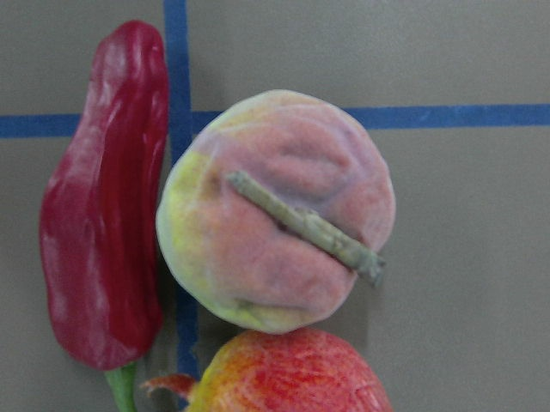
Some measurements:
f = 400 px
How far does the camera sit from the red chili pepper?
0.143 m from the camera.
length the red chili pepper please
It measures roughly 0.128 m.
